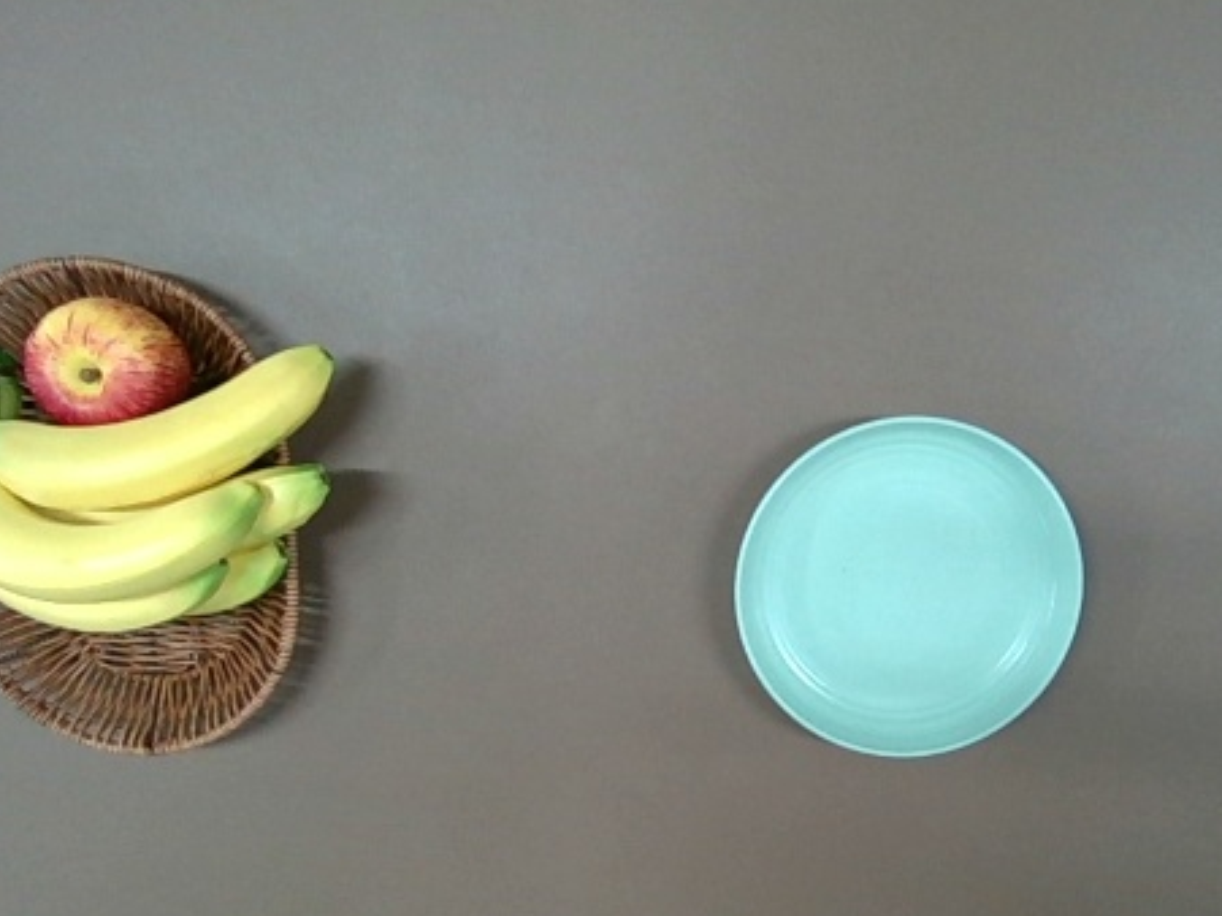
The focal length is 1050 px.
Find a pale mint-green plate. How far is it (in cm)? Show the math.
Location: (911, 565)
Edges: (735, 586), (1082, 586)
Size in pixels = 1082 - 735 = 347 px
Actual size ≈ 19.8 cm
Distance = focal length · actual size / size in pixels = 1050 · 19.8 / 347 = 59.9 cm
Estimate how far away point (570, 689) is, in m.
0.639
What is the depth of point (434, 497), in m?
0.613
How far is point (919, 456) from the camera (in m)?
0.598
